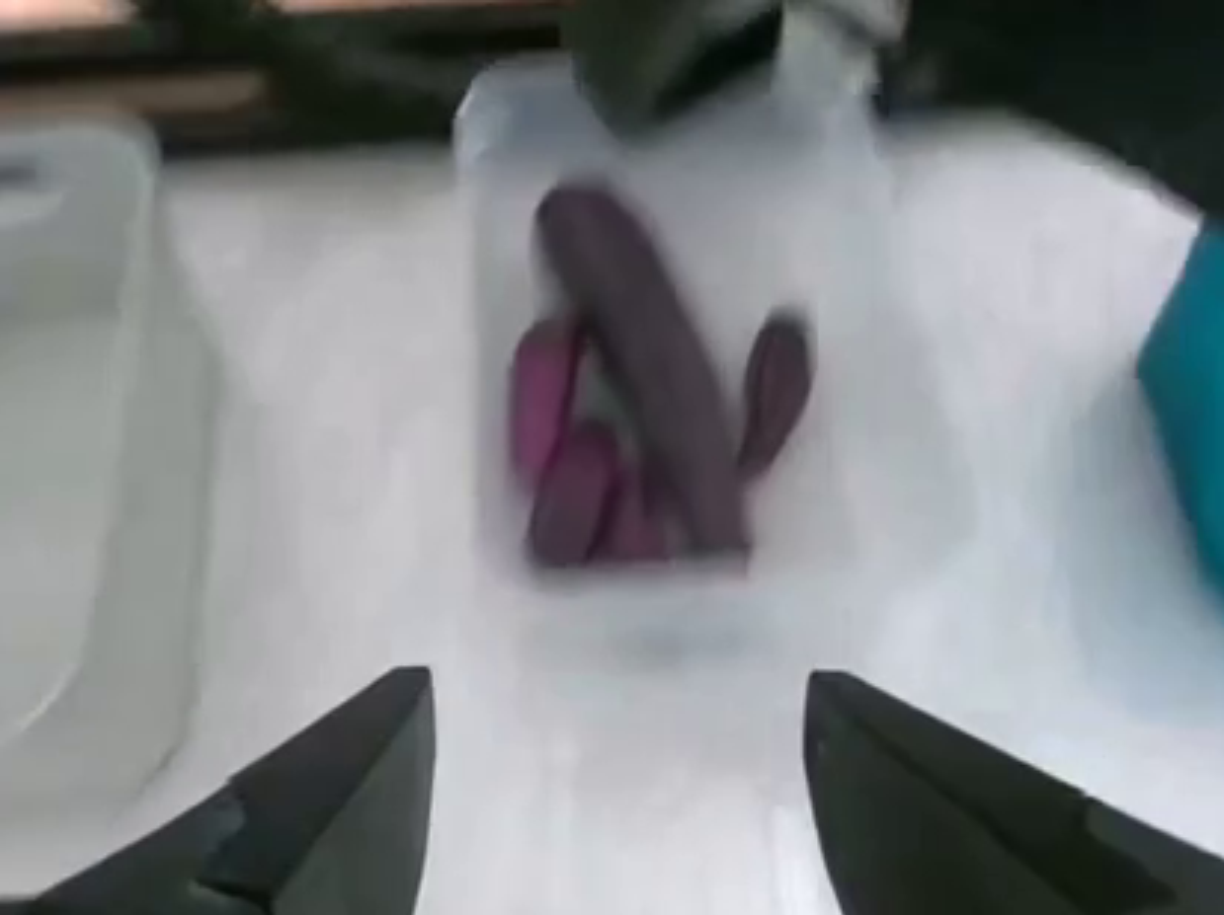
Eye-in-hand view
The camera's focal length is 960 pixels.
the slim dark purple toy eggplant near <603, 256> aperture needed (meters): 0.03
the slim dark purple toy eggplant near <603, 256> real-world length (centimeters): 13
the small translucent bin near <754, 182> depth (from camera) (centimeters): 37
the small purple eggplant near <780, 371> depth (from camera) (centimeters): 31
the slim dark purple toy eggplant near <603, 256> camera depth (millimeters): 298
